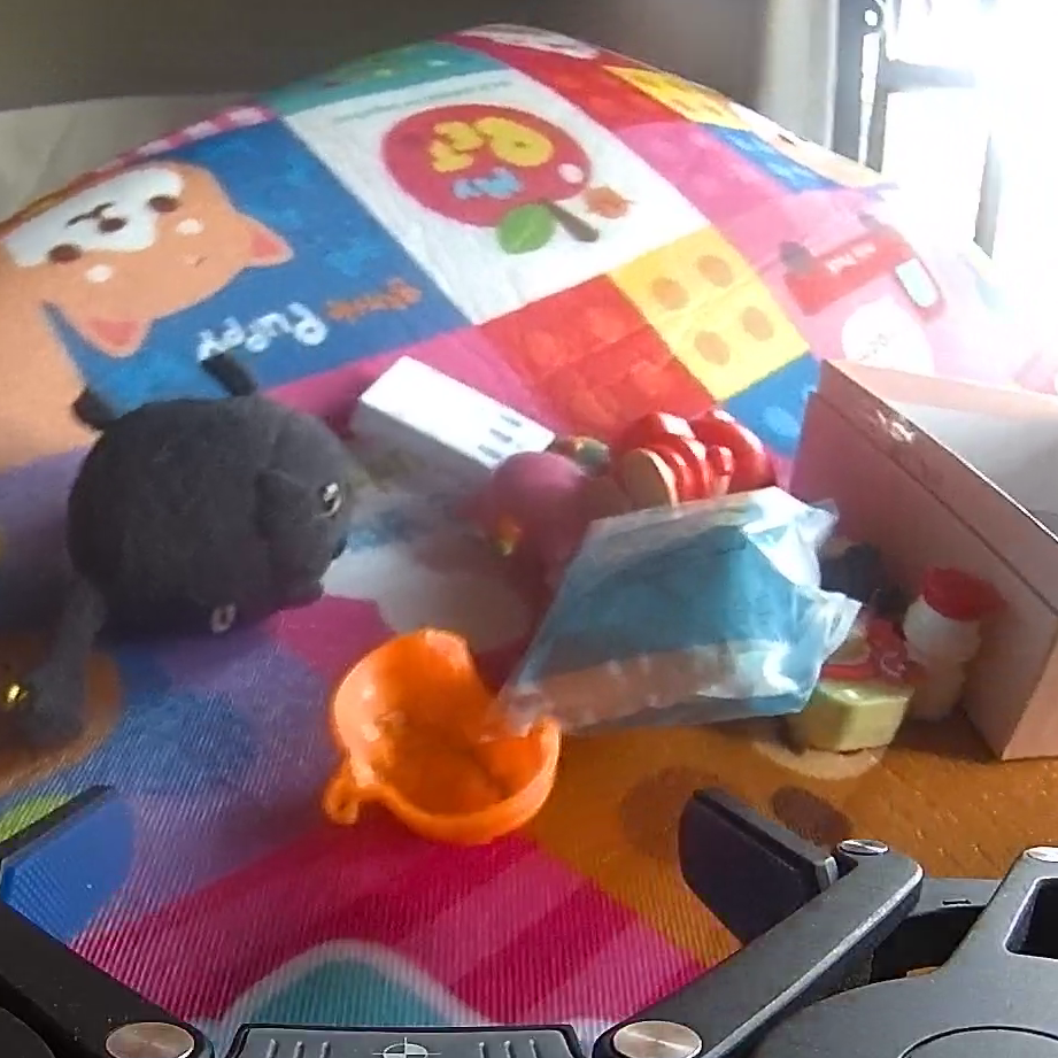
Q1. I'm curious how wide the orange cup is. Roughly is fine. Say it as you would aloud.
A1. two inches

